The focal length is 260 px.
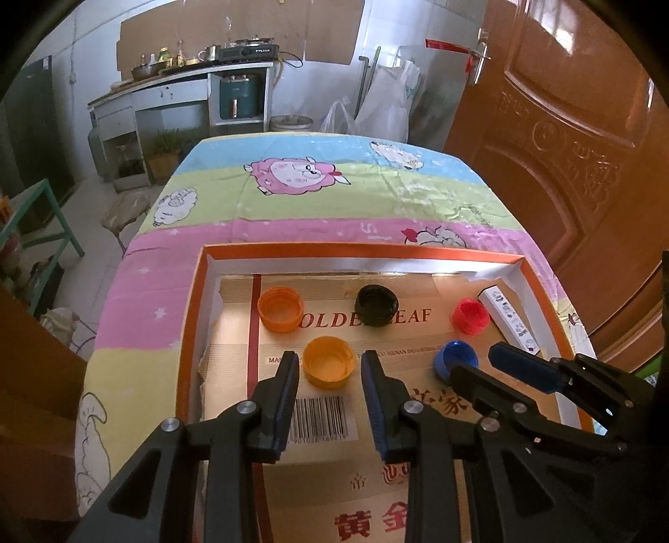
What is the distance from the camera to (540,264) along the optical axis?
275mm

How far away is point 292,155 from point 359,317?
27.8 cm

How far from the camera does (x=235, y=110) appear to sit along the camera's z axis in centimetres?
114.0

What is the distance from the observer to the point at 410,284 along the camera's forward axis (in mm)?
205

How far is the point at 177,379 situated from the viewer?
10.8 centimetres

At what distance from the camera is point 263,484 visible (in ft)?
0.337

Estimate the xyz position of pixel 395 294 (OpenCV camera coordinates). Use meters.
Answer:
(0.050, 0.002, 0.197)

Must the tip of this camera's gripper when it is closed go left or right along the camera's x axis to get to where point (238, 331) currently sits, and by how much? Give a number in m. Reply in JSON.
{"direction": "left", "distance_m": 0.061}

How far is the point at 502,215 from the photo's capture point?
0.334m

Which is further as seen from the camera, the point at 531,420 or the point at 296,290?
the point at 296,290

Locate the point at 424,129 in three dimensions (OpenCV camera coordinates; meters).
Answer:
(0.524, -0.930, 1.182)

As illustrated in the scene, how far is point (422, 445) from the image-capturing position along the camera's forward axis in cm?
6.1

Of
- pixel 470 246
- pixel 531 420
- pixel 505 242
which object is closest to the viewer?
pixel 531 420

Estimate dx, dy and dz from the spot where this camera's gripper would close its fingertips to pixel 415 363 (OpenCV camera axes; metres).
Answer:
(0.055, 0.012, 0.029)

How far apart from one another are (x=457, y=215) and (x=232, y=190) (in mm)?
281

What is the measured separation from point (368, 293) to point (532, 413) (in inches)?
5.17

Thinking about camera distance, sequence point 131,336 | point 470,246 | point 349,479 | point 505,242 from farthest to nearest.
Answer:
point 505,242 → point 470,246 → point 131,336 → point 349,479

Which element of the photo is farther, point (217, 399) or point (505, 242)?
point (505, 242)

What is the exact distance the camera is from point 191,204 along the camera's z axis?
0.241 meters

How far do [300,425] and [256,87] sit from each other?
160.7 centimetres

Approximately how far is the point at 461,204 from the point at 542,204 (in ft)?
1.292

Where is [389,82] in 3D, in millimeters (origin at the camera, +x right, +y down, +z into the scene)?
(291, -1076, 965)

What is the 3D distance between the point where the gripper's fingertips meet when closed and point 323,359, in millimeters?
18

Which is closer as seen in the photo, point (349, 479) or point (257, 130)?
point (349, 479)

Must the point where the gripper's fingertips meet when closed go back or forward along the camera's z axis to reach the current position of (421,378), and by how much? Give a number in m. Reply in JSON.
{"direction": "forward", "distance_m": 0.022}

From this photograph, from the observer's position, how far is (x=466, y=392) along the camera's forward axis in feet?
0.387

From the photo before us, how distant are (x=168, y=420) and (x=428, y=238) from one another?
0.263 m
